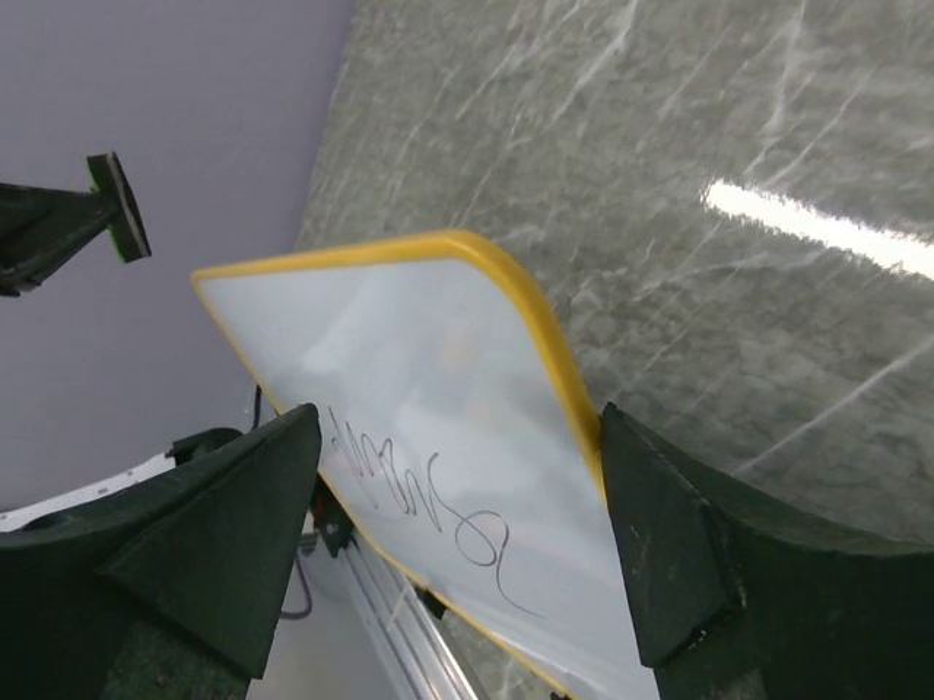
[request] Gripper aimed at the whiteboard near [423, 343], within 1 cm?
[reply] no
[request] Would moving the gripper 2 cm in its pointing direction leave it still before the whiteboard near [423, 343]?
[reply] yes
